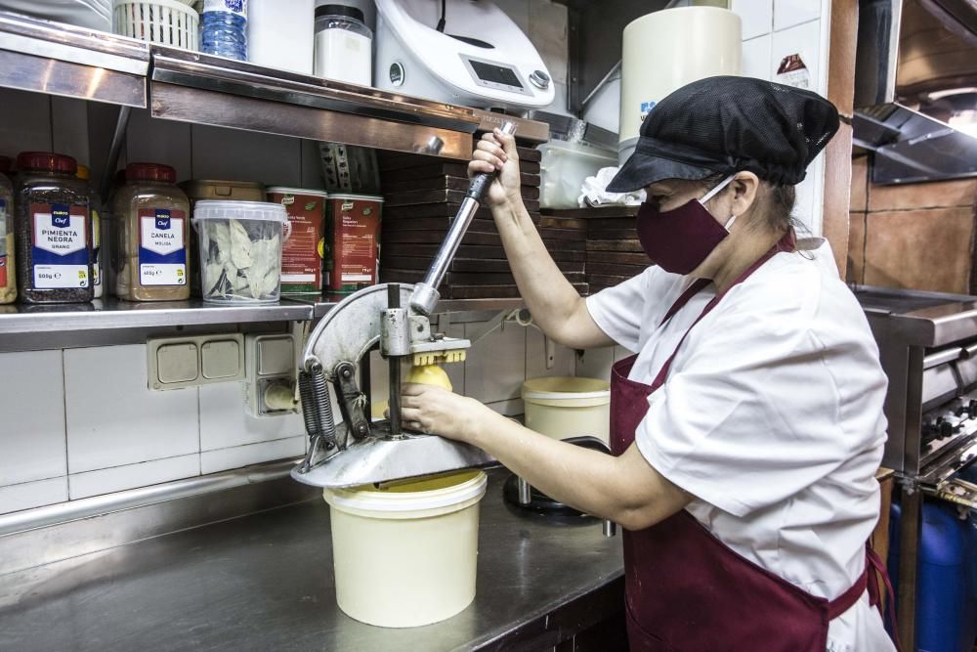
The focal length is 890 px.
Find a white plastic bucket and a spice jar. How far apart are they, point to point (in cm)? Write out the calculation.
White plastic bucket: at (406, 548), depth ≈ 117.6 cm
Spice jar: at (51, 230), depth ≈ 116.0 cm
Offset across the image ≈ 62.2 cm
Depth offset = 117.6 - 116.0 = 1.6 cm
Straight-line distance = √(offset across the image² + depth offset²) = √(62.2² + 1.6²) = 62.2 cm
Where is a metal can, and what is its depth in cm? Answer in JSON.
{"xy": [302, 239], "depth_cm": 140.1}
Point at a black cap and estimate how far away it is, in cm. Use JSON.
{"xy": [729, 133], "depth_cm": 110.7}
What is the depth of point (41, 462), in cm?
135.5
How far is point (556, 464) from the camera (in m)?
1.12
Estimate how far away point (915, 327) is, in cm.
181.7
